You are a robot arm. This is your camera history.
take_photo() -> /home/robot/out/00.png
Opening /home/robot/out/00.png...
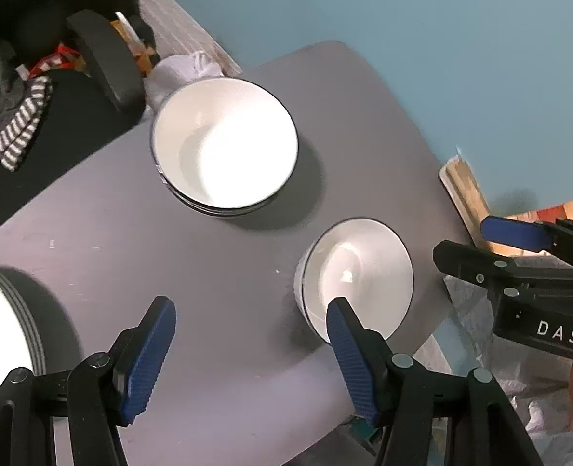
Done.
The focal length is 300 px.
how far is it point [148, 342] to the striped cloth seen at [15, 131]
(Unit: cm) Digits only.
62.2
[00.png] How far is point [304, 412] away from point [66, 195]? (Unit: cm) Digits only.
33.6
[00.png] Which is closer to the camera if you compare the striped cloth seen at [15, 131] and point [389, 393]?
point [389, 393]
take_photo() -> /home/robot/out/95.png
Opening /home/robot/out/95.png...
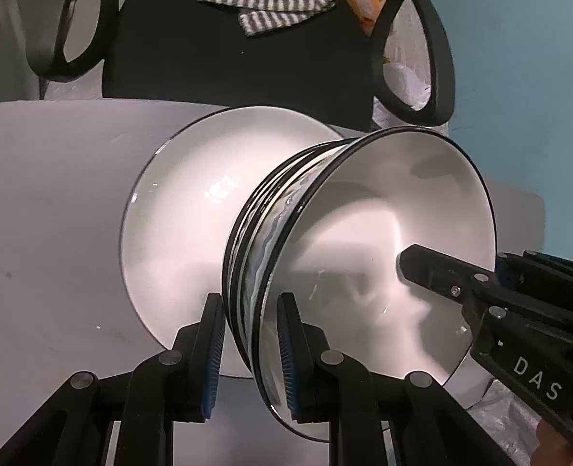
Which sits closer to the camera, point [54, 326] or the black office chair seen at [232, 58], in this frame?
point [54, 326]
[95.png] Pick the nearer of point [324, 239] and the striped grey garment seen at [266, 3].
point [324, 239]
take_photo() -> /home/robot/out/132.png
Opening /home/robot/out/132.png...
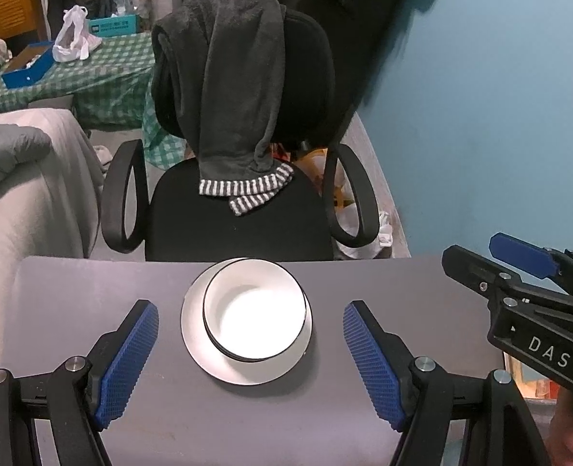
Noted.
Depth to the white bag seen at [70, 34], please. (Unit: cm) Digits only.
102.1
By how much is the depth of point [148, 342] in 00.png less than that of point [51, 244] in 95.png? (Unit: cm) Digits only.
9.6
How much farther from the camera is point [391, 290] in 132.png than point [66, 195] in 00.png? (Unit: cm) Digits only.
27.1
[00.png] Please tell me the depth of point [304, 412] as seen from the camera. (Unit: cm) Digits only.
27.8
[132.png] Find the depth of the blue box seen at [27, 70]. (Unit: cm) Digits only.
86.0
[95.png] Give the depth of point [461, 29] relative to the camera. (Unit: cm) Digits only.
54.8
